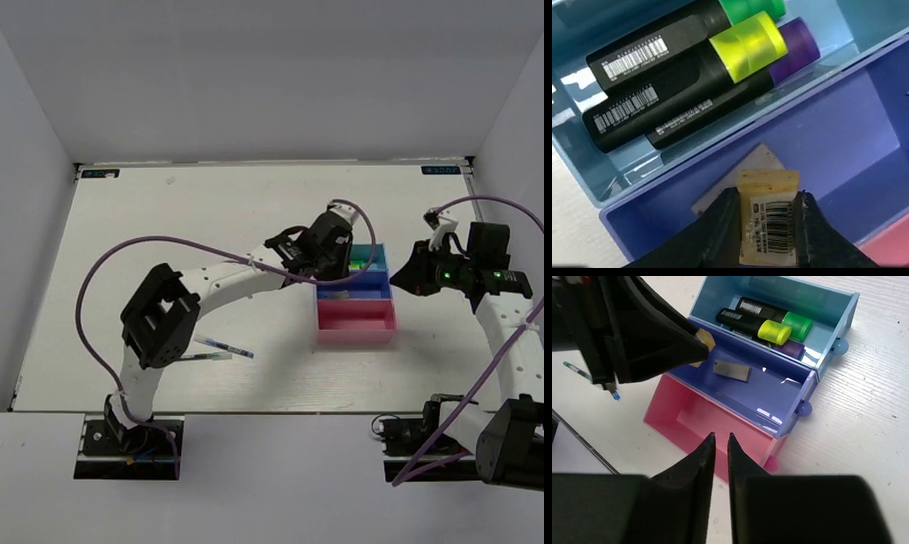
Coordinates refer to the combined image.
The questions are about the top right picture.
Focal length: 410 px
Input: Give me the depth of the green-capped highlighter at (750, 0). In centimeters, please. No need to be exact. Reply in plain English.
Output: The photo places the green-capped highlighter at (750, 0) at a depth of 22 centimeters.
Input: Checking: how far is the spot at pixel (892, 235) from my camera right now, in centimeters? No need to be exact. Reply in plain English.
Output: Seen from the camera, the spot at pixel (892, 235) lies at a depth of 26 centimeters.
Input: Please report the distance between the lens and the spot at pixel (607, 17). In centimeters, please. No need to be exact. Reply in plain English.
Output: The camera is separated from the spot at pixel (607, 17) by 20 centimeters.
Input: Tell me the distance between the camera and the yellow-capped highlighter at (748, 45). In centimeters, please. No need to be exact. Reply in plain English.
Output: The z-distance from the camera to the yellow-capped highlighter at (748, 45) is 20 centimeters.
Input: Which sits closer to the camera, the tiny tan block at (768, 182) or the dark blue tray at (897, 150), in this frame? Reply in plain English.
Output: In the comparison between the tiny tan block at (768, 182) and the dark blue tray at (897, 150), the closer to the camera is the tiny tan block.
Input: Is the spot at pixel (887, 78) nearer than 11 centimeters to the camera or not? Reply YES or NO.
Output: NO
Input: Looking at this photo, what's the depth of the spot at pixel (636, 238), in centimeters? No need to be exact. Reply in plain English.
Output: Looking through the camera, the spot at pixel (636, 238) is about 18 centimeters away.
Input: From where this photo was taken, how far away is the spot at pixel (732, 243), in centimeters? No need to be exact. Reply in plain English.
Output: Along the camera's viewing axis, the spot at pixel (732, 243) is 12 centimeters out.
